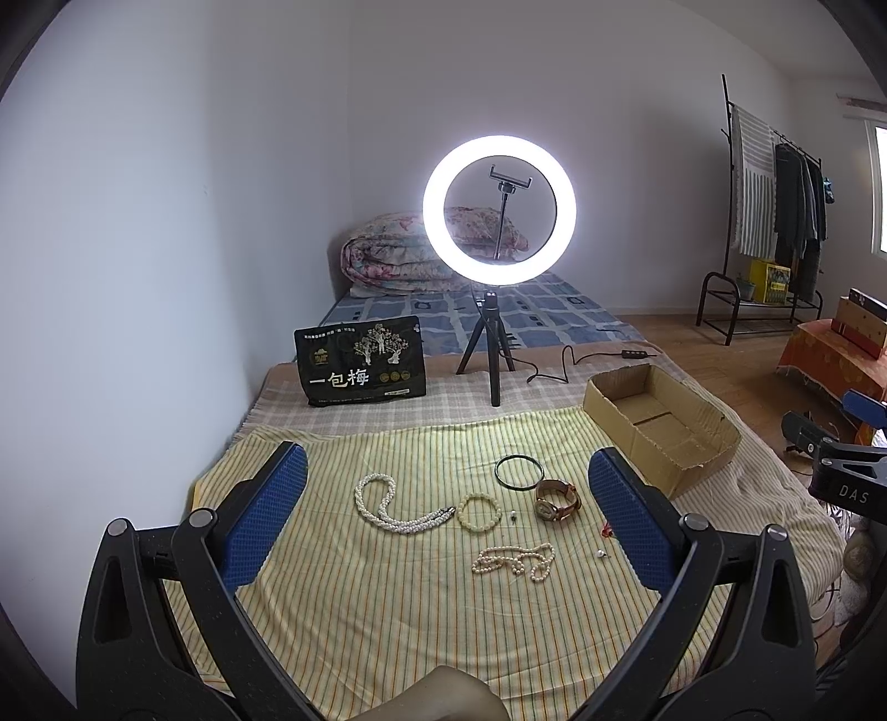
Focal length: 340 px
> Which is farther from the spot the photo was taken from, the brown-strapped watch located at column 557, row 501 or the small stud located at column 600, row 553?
The more distant is the brown-strapped watch.
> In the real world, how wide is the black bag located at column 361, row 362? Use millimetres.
Somewhere near 149mm.
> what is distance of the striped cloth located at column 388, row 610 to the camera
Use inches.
10.6in.
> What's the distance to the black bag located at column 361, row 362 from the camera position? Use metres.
0.612m or so.
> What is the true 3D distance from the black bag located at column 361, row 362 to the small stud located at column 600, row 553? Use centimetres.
roughly 49.5cm
